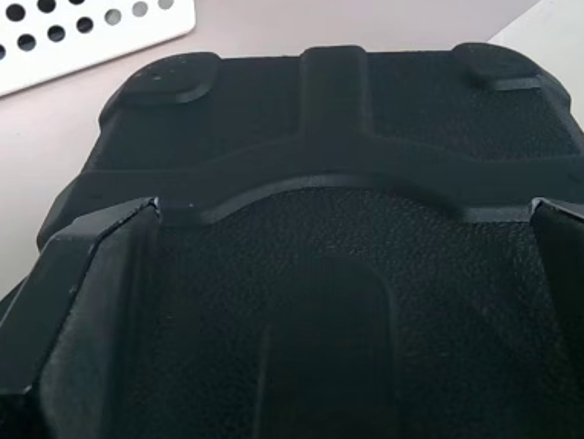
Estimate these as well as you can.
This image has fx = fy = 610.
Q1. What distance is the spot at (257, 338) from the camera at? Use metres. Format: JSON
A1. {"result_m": 0.092}

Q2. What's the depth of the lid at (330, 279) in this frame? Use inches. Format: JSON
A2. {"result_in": 3.9}

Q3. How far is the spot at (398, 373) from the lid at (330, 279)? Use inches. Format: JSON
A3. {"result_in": 0.8}

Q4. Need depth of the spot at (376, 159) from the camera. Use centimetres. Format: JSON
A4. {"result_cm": 12.5}

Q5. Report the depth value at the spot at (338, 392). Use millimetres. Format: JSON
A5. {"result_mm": 86}

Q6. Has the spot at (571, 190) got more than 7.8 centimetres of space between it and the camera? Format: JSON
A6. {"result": true}

